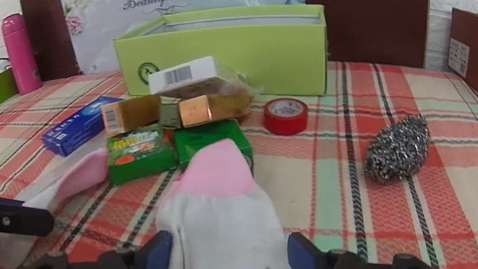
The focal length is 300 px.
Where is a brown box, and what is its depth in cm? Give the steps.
Pixel: (211, 107)
Edge pixels: (213, 94), (218, 120)
Size in the image = √((218 − 213)² + (120 − 94)²) = 26 px
True size ≈ 2.4 cm
Distance from the camera = focal length × true size ÷ size in the image = 300 × 2.4 ÷ 26 = 27.7 cm
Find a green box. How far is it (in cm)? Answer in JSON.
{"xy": [274, 44], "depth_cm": 32.5}
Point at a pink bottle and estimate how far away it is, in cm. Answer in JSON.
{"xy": [13, 26], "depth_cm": 51.3}
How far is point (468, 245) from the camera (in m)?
0.157
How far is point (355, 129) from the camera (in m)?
0.291
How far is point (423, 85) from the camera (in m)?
0.345
